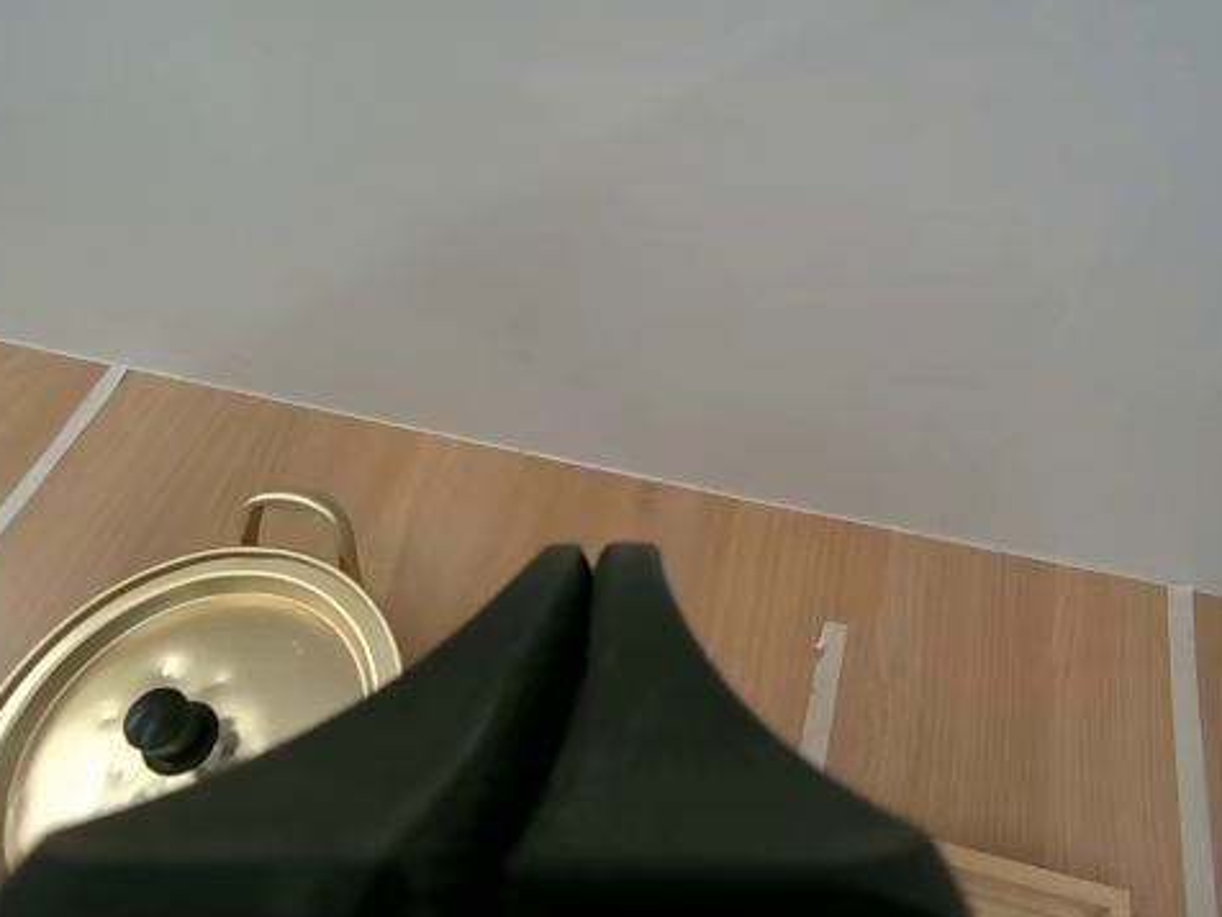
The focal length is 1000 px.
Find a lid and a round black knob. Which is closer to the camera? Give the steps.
Lid: at (204, 661), depth ~ 40.7 cm
Round black knob: at (170, 730), depth ~ 36.1 cm
Comparison: 36.1 < 40.7
Closer: round black knob
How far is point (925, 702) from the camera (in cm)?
46.1
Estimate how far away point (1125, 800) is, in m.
0.43
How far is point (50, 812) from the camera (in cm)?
36.9
